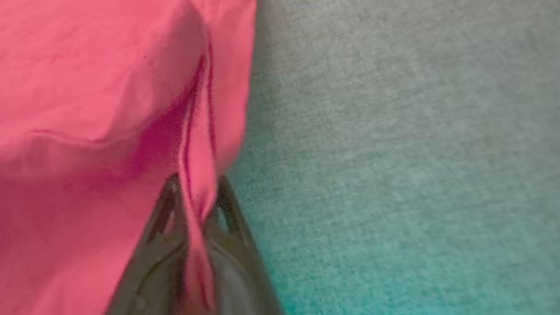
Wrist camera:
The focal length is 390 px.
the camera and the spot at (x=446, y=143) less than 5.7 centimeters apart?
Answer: No.
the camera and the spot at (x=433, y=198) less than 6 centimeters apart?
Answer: No.
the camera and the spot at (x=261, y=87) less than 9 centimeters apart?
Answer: No.
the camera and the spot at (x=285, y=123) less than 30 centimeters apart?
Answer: Yes.
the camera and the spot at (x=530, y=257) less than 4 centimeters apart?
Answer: No.
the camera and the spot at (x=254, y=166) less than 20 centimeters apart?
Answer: Yes.
